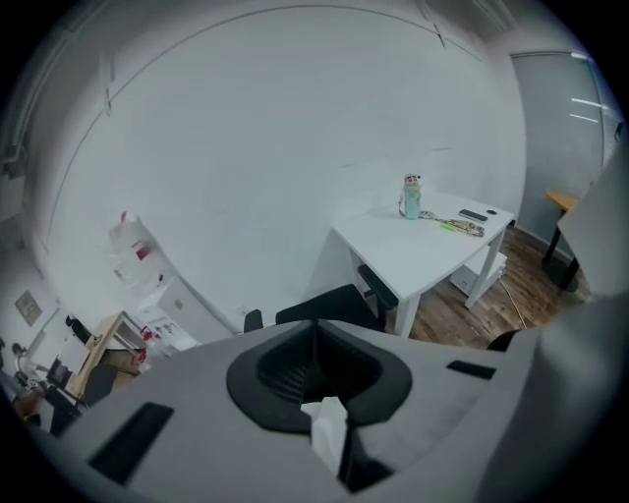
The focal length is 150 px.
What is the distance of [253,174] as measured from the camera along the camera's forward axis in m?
0.662

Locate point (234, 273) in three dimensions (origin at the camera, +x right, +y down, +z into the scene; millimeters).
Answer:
(-510, 157, 897)

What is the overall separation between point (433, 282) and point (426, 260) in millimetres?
92

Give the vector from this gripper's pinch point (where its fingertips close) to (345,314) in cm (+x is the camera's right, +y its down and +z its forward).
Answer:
(15.6, 27.4, 58.9)

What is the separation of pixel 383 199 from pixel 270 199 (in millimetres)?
686

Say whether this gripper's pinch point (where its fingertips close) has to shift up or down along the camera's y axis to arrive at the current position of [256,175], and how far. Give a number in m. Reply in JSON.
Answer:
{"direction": "up", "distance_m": 0.424}

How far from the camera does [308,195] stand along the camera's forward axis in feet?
2.527

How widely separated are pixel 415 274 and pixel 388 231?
29.1 centimetres

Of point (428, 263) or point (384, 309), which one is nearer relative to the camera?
point (428, 263)

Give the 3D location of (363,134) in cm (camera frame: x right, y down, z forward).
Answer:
(27.3, -62.8, 66.2)

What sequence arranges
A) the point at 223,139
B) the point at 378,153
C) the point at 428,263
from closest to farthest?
the point at 428,263 < the point at 223,139 < the point at 378,153

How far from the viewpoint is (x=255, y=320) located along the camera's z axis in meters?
0.590

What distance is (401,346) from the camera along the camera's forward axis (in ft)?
0.222

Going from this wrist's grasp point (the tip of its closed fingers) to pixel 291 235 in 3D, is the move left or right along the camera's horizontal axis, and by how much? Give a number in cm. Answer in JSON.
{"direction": "left", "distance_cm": 13.2}

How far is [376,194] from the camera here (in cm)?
84.0

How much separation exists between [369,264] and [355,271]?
57.2 cm

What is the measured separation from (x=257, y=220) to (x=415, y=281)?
2.517ft

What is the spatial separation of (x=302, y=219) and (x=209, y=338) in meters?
1.095

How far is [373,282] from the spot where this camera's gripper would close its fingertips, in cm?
52.6

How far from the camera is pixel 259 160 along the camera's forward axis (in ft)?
2.095

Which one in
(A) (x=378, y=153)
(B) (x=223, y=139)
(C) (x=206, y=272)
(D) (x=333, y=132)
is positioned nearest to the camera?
(B) (x=223, y=139)

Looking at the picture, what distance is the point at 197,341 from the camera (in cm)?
76.0

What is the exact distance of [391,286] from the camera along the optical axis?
409 mm

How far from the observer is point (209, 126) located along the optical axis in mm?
499

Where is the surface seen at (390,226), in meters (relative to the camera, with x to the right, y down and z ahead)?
(0.382, -0.114, 0.674)

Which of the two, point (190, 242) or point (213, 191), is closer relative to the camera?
point (213, 191)

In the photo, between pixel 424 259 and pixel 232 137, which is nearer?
pixel 424 259
